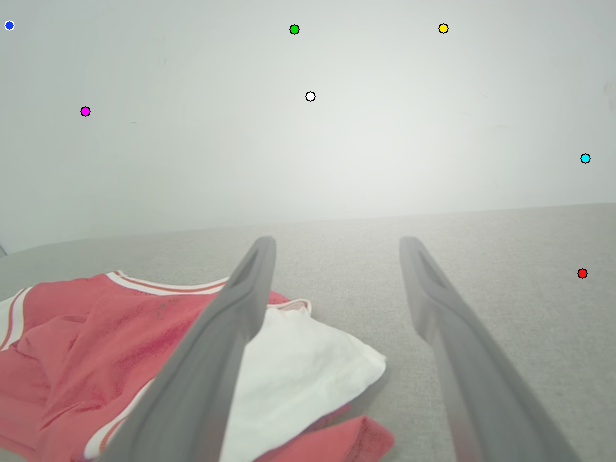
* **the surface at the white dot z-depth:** 20.2 inches
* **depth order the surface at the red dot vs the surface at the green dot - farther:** the surface at the green dot
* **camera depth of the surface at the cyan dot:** 17.8 inches
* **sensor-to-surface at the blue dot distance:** 22.6 inches
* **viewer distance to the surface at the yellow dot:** 16.6 inches
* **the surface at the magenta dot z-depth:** 24.6 inches
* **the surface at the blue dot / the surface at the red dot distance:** 37.4 inches
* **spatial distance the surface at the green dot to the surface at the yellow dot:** 8.7 inches
